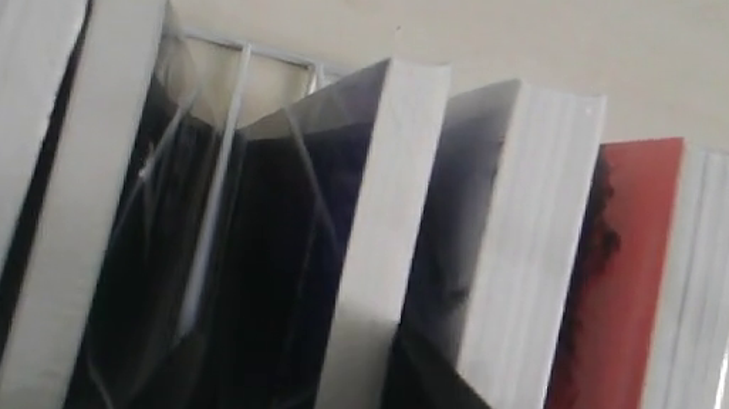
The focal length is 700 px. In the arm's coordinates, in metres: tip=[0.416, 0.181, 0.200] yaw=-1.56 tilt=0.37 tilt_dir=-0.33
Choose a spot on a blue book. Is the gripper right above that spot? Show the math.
Blue book: pixel (377, 249)
Where the gripper would land: (307, 384)
Offset right in the picture ~ 0.011 m
Offset up in the picture ~ 0.023 m
Picture right, in the arm's axes = (cos(yaw), sin(yaw)) = (cos(-1.56), sin(-1.56)) = (0.011, -1.000)
Picture up, in the arm's axes = (-sin(yaw), cos(yaw)) = (1.000, 0.011)
Move = offset right * picture right + offset up * picture up = 0.011 * (0.011, -1.000) + 0.023 * (1.000, 0.011) = (0.023, -0.011) m
New position = tip + move = (0.416, 0.181) + (0.023, -0.011) = (0.439, 0.170) m
Length of the move = sqrt(0.023**2 + (-0.011)**2) = 0.025 m
Lined up (within 0.02 m)? 0.025 >= 0.02, so no
